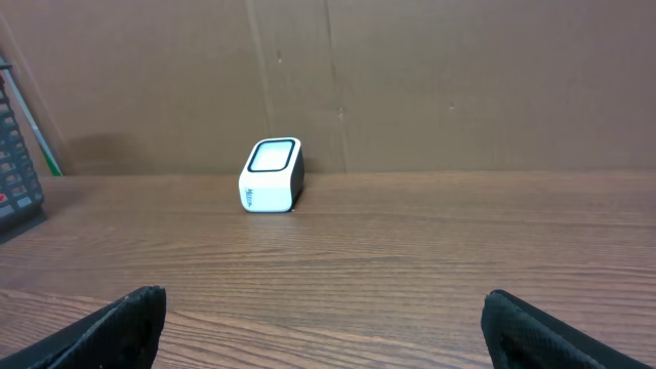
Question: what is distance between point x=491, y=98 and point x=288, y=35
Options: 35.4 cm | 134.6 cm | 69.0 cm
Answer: 35.4 cm

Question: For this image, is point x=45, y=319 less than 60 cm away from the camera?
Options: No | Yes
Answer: Yes

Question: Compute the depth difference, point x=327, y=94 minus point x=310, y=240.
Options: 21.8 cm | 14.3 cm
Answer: 14.3 cm

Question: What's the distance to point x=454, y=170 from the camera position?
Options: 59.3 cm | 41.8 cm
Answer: 59.3 cm

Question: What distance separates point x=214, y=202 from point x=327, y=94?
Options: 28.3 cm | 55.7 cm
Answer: 28.3 cm

